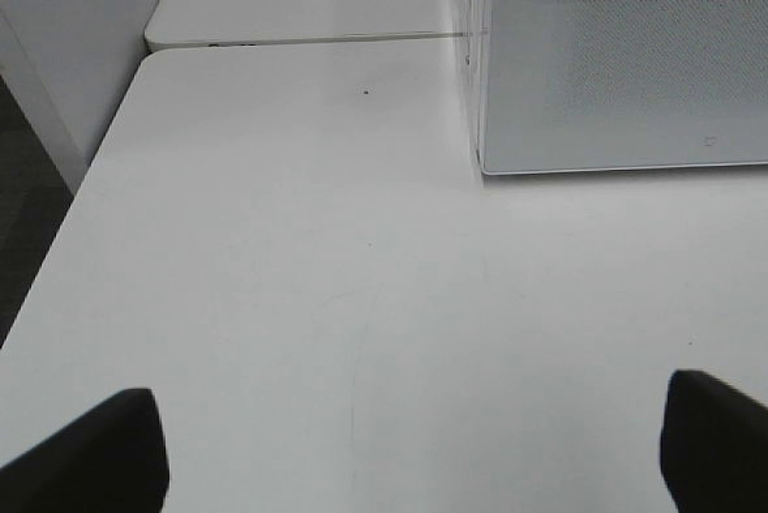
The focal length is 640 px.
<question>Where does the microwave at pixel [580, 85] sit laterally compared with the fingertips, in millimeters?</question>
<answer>right 126 millimeters</answer>
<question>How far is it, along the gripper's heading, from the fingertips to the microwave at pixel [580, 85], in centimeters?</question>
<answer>38.8 centimeters</answer>
